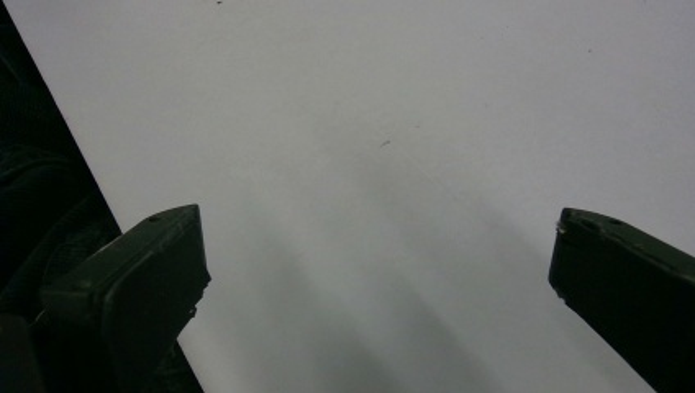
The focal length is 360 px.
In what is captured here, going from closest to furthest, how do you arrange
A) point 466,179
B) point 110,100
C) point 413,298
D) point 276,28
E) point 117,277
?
point 117,277 < point 413,298 < point 466,179 < point 110,100 < point 276,28

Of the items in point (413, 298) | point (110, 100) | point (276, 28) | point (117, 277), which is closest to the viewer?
point (117, 277)

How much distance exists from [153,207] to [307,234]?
0.240ft

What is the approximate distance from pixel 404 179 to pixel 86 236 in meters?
0.161

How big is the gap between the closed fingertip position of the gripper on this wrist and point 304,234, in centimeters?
5.0

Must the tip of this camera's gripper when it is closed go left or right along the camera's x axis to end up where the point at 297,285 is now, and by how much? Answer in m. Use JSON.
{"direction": "left", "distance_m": 0.029}

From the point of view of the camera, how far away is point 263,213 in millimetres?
159

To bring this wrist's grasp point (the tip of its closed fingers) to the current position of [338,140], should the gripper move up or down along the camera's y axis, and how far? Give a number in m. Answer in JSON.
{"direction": "up", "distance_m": 0.034}

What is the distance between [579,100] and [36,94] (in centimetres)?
35.3

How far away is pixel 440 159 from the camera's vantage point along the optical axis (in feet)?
0.551

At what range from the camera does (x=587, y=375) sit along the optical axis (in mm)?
125

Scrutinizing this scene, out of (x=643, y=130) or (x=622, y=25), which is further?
(x=622, y=25)

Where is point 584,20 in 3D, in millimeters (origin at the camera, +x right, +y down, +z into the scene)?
(141, -104, 210)

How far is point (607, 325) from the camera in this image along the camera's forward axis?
0.077m

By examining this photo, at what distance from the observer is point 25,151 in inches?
9.14

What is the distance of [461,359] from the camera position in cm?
12.9

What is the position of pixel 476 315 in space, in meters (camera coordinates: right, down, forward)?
(0.049, 0.046, 0.136)

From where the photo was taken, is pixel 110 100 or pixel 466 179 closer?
pixel 466 179

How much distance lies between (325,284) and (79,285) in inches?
3.74

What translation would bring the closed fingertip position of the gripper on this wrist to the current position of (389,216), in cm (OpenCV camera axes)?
(1.0, 0.3, 4.4)

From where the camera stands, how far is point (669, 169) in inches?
6.38

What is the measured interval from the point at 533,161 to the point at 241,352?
151mm

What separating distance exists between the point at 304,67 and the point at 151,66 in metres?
0.089

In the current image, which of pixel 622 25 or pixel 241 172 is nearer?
pixel 241 172

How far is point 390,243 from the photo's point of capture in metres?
0.150

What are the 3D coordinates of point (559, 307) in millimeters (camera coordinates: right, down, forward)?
(82, 43, 136)

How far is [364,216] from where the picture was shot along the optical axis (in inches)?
6.15
